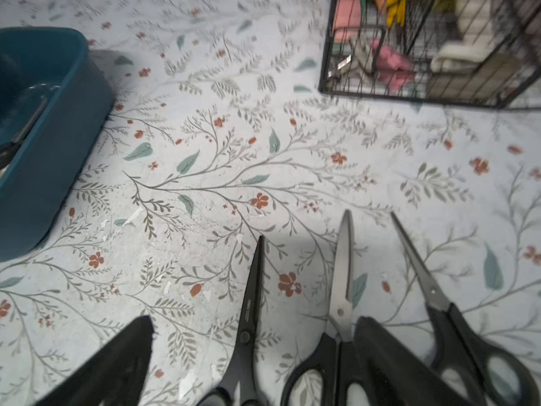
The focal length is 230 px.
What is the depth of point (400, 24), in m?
0.281
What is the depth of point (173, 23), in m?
0.353
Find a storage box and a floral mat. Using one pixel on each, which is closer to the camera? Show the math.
Storage box: at (58, 116), depth ~ 21.7 cm
Floral mat: at (222, 158), depth ~ 24.8 cm
Compare the depths: 21.7 < 24.8
Closer: storage box
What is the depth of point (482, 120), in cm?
23.4
